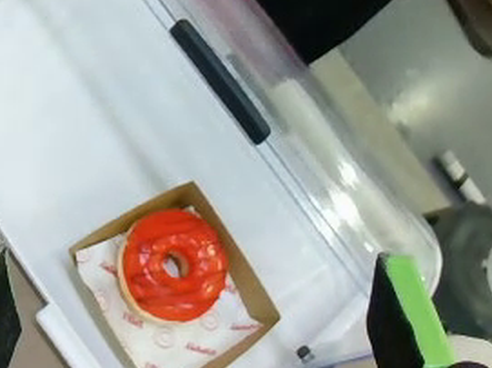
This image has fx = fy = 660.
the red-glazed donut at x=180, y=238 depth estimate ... 0.523 m.
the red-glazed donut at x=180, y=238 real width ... 0.089 m.
